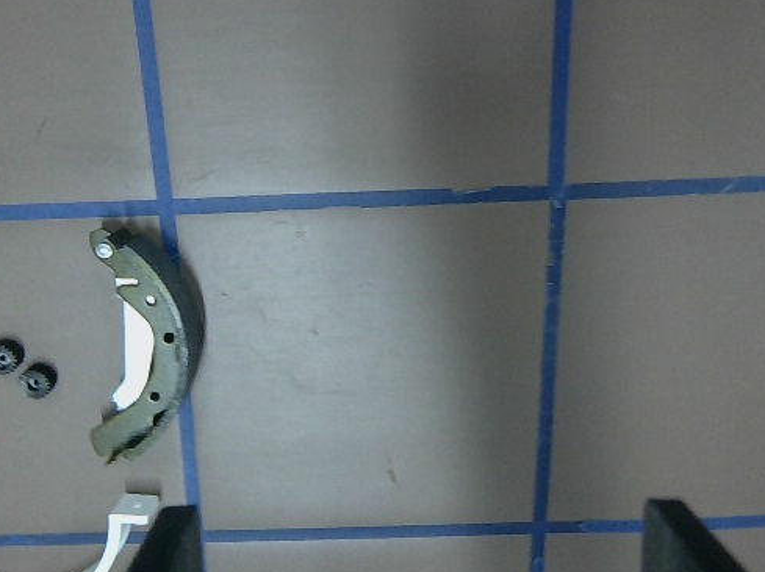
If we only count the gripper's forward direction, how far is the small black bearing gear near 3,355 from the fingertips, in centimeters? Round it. 31
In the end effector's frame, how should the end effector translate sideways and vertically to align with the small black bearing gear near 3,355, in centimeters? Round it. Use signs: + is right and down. -25, 4
